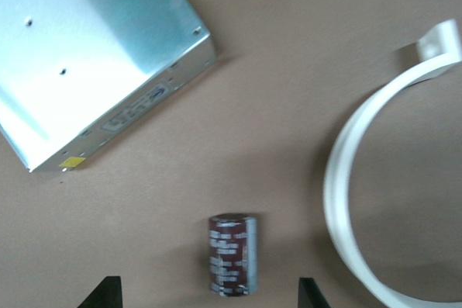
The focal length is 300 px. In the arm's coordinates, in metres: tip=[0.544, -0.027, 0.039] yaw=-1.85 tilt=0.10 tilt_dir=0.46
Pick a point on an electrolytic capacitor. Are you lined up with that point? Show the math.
Electrolytic capacitor: at (232, 255)
Spot straight below the gripper: (213, 283)
Gap right in the image ≈ 0.012 m
Gap up in the image ≈ 0.017 m
Image right, in the arm's axes = (cos(yaw), sin(yaw)) = (cos(-1.85), sin(-1.85)) = (-0.276, -0.961)
Image up, in the arm's axes = (-sin(yaw), cos(yaw)) = (0.961, -0.276)
Move = gap right · image right + gap up · image up = 0.012 · (-0.276, -0.961) + 0.017 · (0.961, -0.276) = (0.013, -0.016) m
New position = tip + move = (0.544, -0.027) + (0.013, -0.016) = (0.557, -0.043) m
Distance to move = √(0.013² + (-0.016)²) = 0.021 m
Lined up (within 0.02 m)? 0.021 ≥ 0.02, so no
